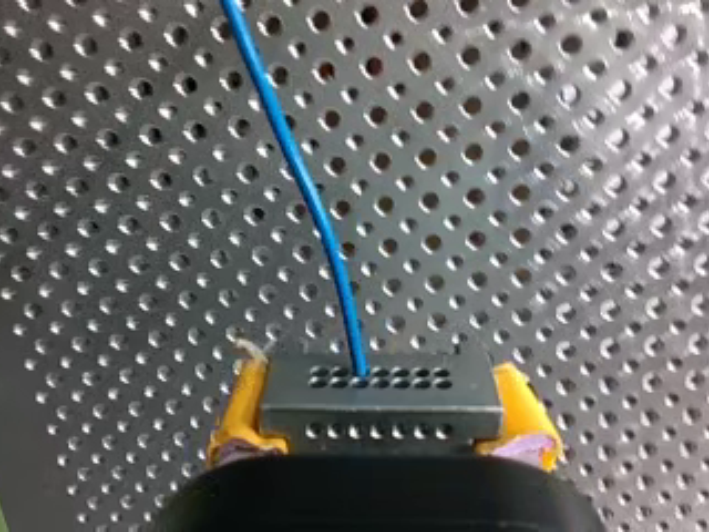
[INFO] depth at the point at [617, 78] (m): 0.27
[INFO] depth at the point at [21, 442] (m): 0.37
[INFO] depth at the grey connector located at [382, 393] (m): 0.12
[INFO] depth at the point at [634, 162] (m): 0.28
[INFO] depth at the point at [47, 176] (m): 0.31
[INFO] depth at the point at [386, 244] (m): 0.31
